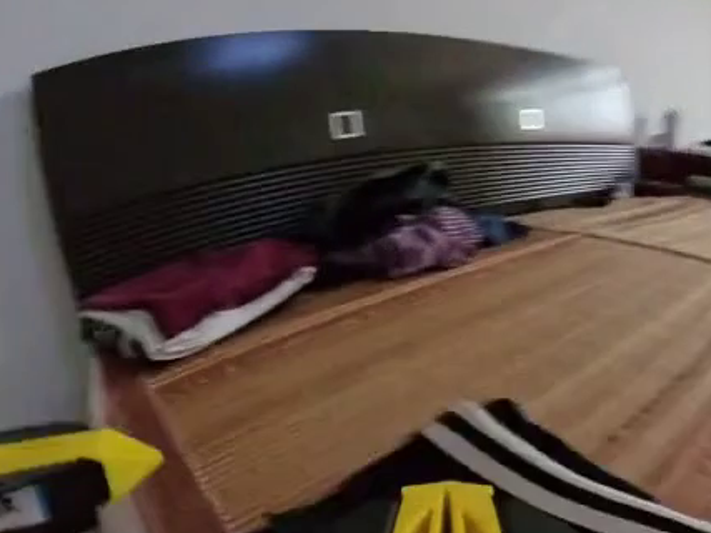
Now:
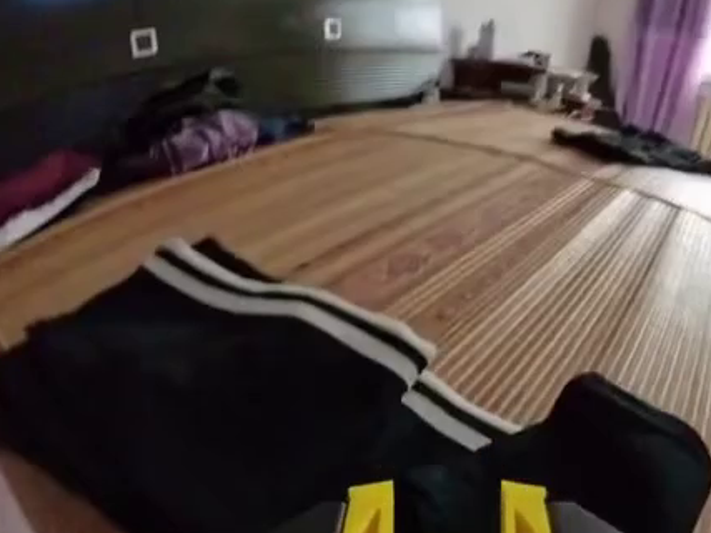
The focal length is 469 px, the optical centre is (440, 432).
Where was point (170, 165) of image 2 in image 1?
[390, 268]
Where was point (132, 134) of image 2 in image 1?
[343, 226]
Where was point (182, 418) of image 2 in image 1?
out of view
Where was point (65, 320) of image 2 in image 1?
[324, 503]
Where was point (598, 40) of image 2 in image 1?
out of view
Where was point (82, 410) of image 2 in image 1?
out of view
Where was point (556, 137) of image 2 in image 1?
out of view
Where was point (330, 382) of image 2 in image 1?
out of view
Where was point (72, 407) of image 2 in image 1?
out of view
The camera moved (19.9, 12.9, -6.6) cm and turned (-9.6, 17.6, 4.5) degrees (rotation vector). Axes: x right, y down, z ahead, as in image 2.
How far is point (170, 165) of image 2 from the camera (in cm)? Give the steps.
In image 1: (390, 268)
Lens distortion: too large to triangulate
Depth ≈ 83.8 cm
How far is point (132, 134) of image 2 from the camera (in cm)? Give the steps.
In image 1: (343, 226)
Lens distortion: too large to triangulate
Depth ≈ 86.1 cm
